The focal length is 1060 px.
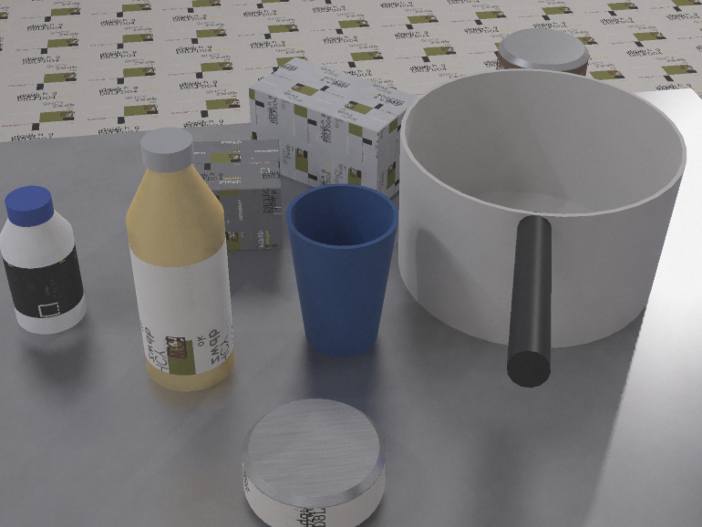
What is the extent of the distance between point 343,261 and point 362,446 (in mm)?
119

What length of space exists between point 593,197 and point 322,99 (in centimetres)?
23.5

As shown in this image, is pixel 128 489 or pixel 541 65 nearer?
pixel 128 489

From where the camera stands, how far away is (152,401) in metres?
0.699

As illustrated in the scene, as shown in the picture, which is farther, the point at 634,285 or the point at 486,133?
the point at 486,133

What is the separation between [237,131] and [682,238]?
0.401 m

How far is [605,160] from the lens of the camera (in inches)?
33.14

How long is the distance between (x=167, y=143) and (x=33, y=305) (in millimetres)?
189

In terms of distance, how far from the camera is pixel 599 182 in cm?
85.6

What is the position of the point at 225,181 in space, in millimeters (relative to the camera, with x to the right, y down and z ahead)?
(-95, -62, 802)

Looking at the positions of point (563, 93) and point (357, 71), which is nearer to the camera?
point (563, 93)

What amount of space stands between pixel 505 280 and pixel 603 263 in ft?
0.215

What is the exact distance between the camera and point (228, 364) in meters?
0.716

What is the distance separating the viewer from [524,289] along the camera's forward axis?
1.924 feet

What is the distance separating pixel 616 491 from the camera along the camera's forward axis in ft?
2.112

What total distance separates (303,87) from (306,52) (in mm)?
1741

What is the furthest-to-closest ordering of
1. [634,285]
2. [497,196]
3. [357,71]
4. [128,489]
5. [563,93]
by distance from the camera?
[357,71] → [497,196] → [563,93] → [634,285] → [128,489]

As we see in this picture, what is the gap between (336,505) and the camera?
595mm

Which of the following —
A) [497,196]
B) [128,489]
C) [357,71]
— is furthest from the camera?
[357,71]

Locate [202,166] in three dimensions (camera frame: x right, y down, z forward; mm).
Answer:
(-114, -75, 818)

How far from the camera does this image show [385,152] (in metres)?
0.851

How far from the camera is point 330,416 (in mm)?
642

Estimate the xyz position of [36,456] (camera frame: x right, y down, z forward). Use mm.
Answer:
(-195, 120, 661)
